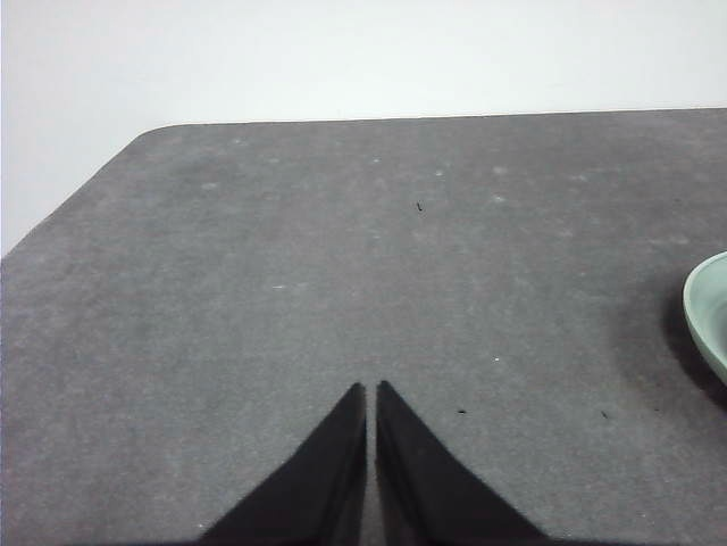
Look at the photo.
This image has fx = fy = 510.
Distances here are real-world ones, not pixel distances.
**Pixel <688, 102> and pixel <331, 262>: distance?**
about 59.7 centimeters

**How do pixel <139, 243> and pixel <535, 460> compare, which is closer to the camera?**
pixel <535, 460>

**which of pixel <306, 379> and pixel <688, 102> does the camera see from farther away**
pixel <688, 102>

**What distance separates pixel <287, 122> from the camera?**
about 69.5 centimeters

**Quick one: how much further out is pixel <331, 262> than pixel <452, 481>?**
about 31.6 centimeters

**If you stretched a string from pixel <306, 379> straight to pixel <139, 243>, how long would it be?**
about 22.1 centimeters

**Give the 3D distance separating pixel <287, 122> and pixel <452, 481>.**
about 67.1 centimeters

